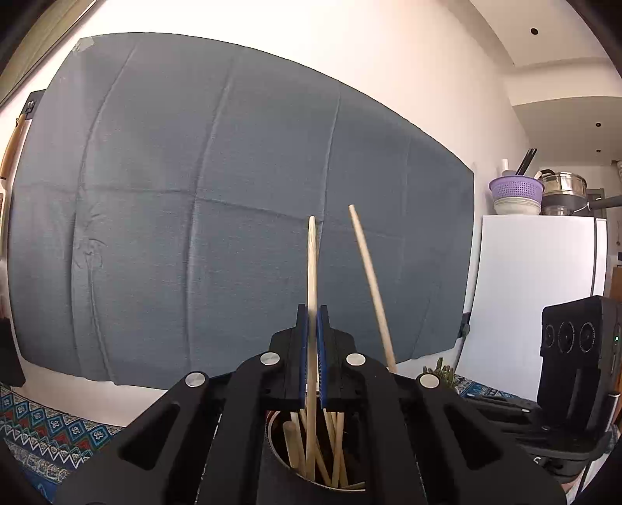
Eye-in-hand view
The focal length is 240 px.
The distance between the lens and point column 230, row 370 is 34.6 centimetres.
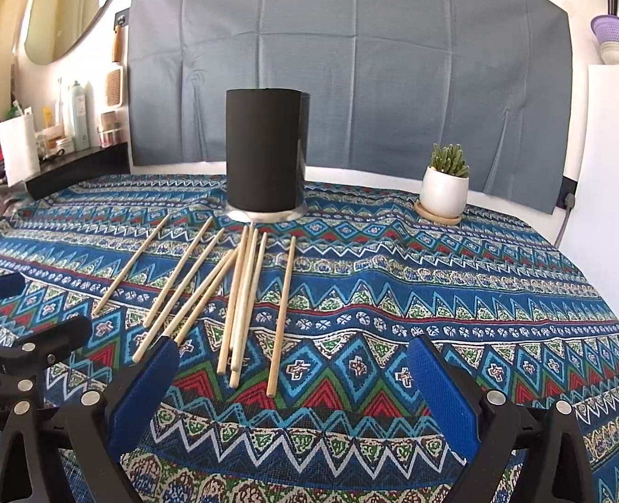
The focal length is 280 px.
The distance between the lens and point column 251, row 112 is 29.2 centimetres.
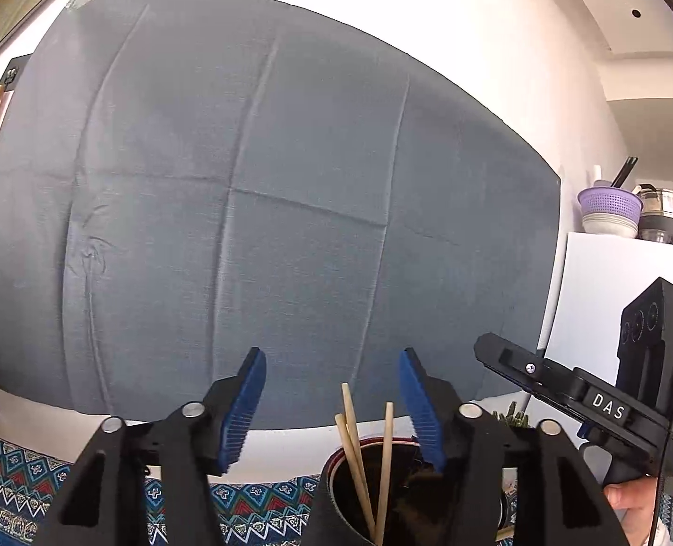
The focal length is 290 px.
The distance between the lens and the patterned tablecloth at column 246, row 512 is 20.9 centimetres.
